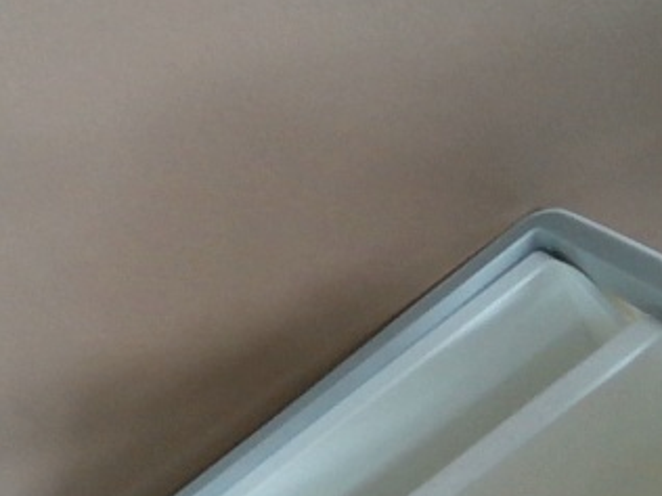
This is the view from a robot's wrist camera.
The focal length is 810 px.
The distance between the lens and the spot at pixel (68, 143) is 0.282 metres.
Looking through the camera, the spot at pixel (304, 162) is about 0.309 metres away.
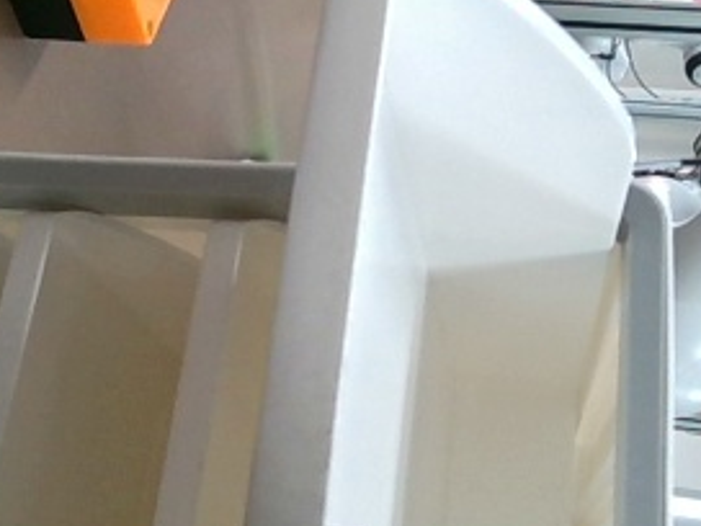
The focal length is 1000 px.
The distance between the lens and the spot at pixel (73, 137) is 0.536 metres.
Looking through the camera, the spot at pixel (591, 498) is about 0.295 metres away.
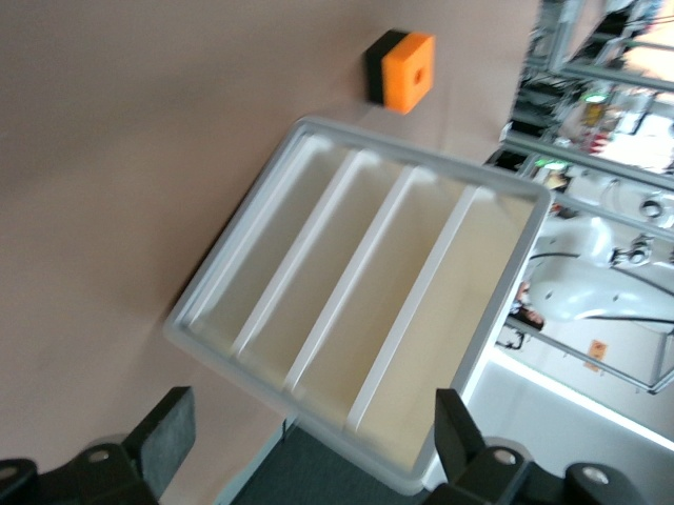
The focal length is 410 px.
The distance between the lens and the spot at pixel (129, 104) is 0.310 metres.
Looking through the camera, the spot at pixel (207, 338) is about 0.415 metres away.
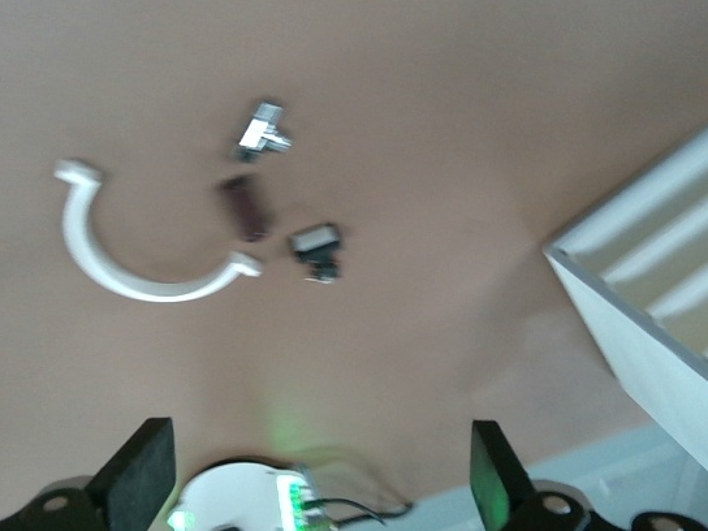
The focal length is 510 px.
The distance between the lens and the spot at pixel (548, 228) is 0.611 metres.
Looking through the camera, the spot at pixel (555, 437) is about 0.845 metres away.
